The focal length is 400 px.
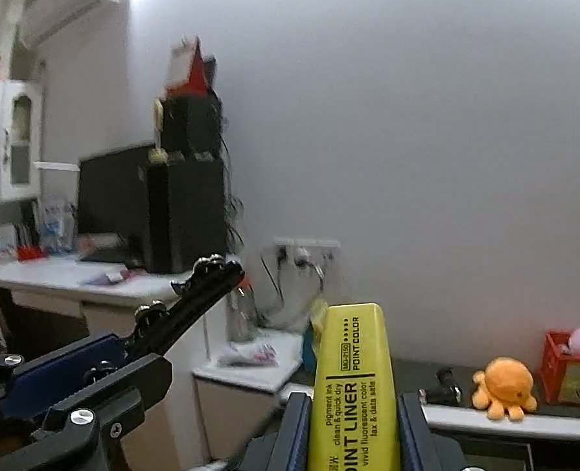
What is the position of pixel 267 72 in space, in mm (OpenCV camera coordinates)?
(-95, -597, 1380)

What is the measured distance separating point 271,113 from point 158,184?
47.3cm

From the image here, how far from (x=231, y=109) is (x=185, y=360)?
2.973 ft

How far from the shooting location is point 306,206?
1.375 metres

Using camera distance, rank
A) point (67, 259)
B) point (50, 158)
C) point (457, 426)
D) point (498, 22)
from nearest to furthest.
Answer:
1. point (457, 426)
2. point (498, 22)
3. point (67, 259)
4. point (50, 158)

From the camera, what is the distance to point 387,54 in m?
1.203

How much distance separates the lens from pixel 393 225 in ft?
4.127

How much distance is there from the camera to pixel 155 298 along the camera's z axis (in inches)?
41.05

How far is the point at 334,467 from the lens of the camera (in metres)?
0.085

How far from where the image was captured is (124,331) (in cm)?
105.7

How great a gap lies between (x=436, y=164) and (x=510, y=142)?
250 mm

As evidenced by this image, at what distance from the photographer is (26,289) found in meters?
1.275

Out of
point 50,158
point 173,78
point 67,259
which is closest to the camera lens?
point 173,78

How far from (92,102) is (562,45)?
2.021 m

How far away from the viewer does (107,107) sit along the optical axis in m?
1.747

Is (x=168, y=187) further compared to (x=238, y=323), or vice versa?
(x=238, y=323)

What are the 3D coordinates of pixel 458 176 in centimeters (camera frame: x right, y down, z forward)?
(51.3, -19.7, 115.7)

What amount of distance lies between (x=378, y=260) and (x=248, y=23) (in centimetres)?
103.0

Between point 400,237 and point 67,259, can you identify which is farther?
point 67,259

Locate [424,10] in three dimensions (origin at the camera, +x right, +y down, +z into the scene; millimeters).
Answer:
(406, -775, 1134)

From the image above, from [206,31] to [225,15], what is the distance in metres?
0.103

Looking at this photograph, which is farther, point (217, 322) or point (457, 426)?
point (217, 322)

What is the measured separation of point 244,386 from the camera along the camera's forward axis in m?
1.094
